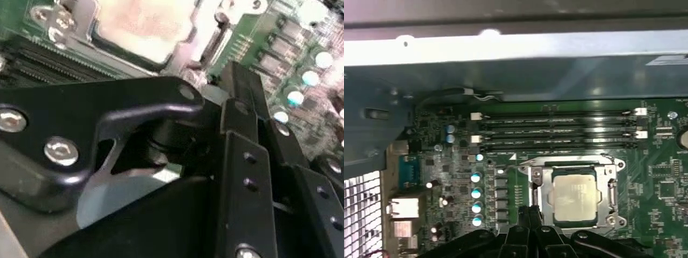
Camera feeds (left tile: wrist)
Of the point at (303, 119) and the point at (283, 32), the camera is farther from the point at (303, 119).
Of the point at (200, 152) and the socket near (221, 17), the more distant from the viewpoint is the socket near (221, 17).
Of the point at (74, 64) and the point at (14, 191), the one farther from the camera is the point at (74, 64).
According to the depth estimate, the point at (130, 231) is 2.7 in from the camera.
